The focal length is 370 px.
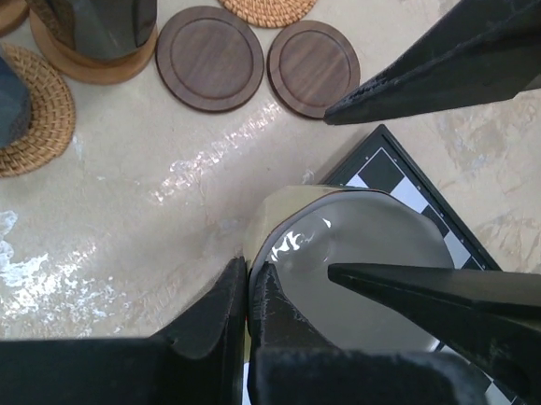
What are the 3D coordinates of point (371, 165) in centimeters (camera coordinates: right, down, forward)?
(9.0, -3.3, 32.6)

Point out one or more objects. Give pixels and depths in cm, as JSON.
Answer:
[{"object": "black cup", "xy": [108, 19], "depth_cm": 20.8}]

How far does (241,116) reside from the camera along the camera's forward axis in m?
0.32

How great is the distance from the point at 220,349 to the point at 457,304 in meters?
0.06

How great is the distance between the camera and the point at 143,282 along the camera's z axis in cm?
29.0

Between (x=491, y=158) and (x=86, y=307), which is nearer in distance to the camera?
(x=86, y=307)

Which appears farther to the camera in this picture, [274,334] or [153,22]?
[153,22]

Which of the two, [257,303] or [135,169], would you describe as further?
[135,169]

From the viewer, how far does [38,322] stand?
26.9 cm

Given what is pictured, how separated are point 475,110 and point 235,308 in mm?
389

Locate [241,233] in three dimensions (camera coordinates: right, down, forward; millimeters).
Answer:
(-25, 27, 313)

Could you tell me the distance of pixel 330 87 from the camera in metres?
0.33

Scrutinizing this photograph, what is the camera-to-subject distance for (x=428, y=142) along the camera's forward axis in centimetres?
36.7

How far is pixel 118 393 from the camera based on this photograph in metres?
0.03

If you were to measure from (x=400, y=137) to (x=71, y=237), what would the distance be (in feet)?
1.00

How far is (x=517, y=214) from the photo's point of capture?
394 millimetres

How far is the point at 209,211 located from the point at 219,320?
0.741 feet

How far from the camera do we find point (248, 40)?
0.31 m
